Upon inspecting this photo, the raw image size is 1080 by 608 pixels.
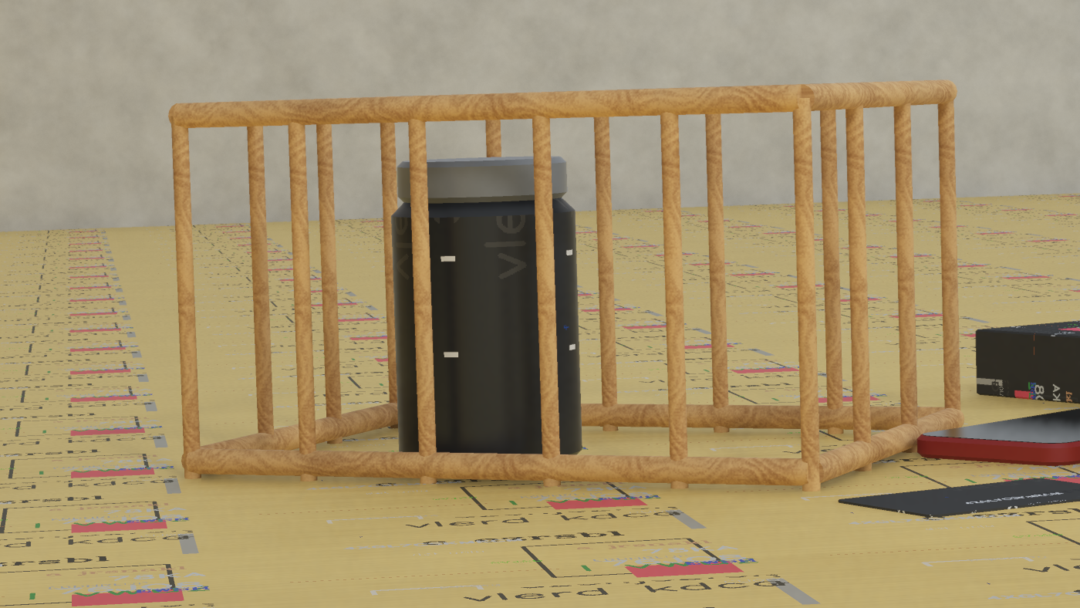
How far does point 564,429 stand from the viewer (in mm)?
1210

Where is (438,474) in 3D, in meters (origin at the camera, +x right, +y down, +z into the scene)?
(-0.036, 0.061, 1.183)

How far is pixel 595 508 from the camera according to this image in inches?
43.43

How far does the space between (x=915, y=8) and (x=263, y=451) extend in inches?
106.06

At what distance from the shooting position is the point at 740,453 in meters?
1.25

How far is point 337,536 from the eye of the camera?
1.05 metres

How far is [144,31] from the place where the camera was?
370.0cm

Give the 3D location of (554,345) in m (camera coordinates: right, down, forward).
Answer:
(0.005, 0.015, 1.165)

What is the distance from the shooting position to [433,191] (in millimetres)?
1199

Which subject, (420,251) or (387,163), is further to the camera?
(387,163)

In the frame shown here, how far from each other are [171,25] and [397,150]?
290mm

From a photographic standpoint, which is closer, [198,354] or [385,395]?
[385,395]

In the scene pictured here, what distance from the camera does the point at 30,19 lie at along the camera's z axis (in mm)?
3681

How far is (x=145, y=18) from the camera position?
12.136ft

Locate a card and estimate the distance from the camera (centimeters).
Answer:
[973,498], 109.2 centimeters

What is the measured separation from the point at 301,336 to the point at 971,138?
2.71m

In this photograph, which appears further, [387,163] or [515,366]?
[387,163]

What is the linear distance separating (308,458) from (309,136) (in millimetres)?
2548
